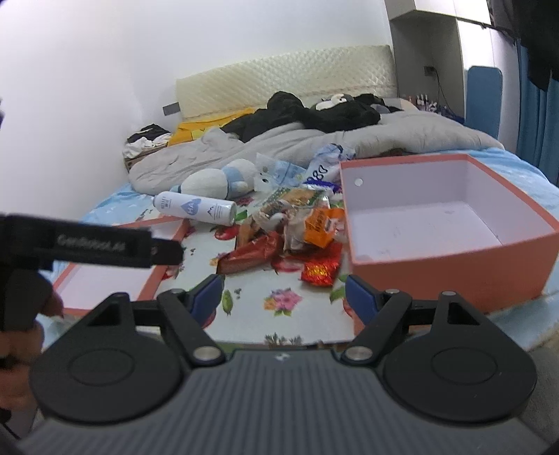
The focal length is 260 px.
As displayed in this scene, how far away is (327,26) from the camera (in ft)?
5.480

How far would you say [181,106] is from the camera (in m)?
1.955

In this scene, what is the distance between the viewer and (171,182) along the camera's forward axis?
2.785 feet

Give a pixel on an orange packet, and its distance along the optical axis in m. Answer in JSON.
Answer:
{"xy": [320, 229], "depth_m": 0.426}

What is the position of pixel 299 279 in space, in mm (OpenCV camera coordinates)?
(26, 100, 411)

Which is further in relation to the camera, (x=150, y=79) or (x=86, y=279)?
(x=150, y=79)

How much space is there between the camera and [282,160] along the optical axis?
791mm

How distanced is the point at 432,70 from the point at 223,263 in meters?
2.272

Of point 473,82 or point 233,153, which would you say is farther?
point 473,82

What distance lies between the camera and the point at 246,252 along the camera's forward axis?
18.14 inches

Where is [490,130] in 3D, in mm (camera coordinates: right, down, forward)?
(1398, -581, 1267)

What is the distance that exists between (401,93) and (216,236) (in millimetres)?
2018

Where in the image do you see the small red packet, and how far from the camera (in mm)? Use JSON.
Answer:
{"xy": [320, 271], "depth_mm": 390}

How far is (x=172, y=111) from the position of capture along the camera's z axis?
2.053 metres

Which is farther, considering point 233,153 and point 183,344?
point 233,153

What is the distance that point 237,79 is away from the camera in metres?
1.840

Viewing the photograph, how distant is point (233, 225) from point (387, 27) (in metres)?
2.137

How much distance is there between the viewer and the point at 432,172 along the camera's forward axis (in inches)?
19.52

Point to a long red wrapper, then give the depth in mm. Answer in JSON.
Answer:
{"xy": [252, 255], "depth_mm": 451}

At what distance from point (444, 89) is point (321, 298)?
2156 mm
